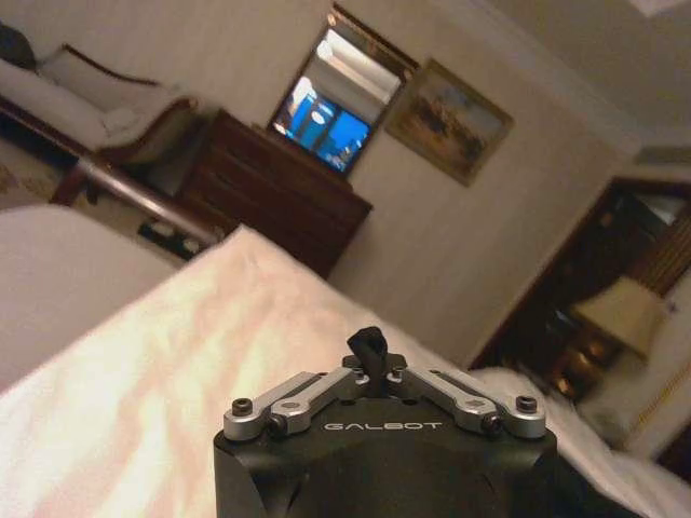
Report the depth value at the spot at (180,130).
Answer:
261.0 cm.
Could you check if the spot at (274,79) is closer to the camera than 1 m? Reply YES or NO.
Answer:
NO.
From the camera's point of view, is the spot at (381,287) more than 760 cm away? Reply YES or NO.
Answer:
NO.
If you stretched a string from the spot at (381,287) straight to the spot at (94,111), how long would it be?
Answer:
231.4 cm.
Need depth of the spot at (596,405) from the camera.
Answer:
221.2 cm.
